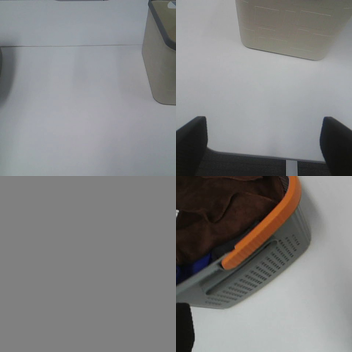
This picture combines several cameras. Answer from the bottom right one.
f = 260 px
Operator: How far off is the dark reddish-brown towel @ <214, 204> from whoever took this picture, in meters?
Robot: 0.487 meters
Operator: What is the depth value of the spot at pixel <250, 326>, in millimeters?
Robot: 480 millimeters
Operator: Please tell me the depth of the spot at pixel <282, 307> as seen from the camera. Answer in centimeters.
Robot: 46.8 centimeters
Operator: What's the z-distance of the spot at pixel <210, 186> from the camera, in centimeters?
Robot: 50.7 centimeters
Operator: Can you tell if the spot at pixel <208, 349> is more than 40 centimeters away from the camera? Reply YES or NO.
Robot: YES
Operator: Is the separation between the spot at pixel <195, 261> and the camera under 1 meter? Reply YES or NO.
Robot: YES
